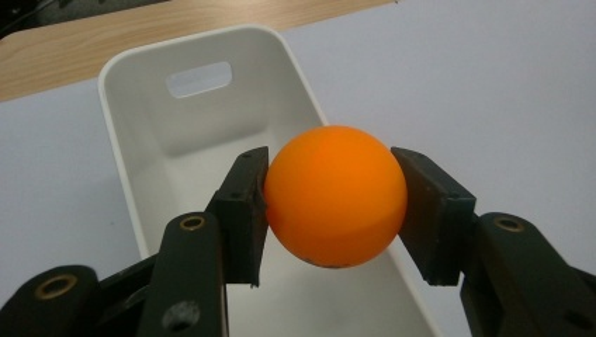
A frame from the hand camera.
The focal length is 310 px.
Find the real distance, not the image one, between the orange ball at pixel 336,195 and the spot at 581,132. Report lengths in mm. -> 332
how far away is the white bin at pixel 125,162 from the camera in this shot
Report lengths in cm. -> 13.9
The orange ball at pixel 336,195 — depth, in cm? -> 8.2
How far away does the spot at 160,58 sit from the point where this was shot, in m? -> 0.172
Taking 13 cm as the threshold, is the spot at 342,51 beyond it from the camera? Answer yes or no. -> yes
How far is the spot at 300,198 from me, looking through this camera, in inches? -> 3.3
